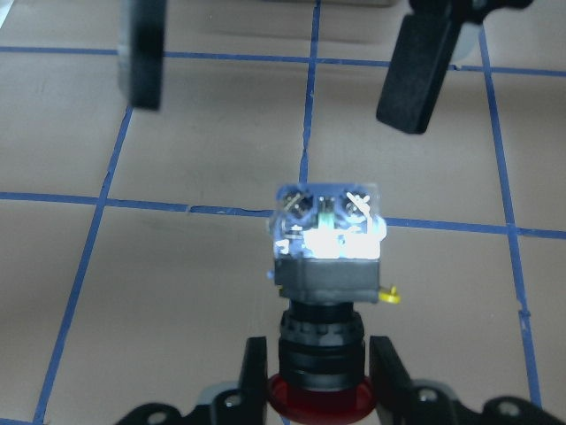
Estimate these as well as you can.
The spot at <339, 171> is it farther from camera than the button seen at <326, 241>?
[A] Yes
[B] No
A
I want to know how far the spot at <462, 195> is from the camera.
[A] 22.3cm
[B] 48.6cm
B
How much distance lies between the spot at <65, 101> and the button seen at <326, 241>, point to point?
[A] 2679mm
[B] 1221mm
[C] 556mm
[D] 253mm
C
